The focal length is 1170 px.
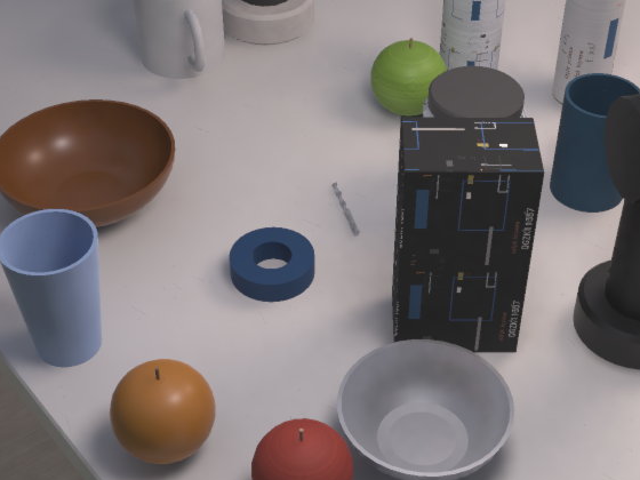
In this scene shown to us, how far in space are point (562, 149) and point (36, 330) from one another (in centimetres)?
45.5

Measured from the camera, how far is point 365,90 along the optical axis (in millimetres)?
1139

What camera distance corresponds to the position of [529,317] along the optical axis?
0.908m

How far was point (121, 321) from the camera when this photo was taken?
90.7 centimetres

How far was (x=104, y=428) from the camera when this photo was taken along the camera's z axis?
829 millimetres

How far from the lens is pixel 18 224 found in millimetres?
837

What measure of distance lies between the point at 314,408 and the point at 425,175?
0.194m

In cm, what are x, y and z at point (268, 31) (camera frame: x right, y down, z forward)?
(-5.3, -21.2, 118.6)

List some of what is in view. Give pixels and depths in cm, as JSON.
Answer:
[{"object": "mug", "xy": [585, 144], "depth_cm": 95.7}, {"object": "bowl", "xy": [84, 159], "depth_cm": 104.8}]

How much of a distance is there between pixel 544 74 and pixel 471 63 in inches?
3.68

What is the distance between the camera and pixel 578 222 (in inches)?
39.03

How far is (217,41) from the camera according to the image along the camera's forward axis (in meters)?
1.154

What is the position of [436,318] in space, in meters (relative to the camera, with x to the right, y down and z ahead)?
(0.085, 0.058, 0.855)

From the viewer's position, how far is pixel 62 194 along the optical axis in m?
1.016
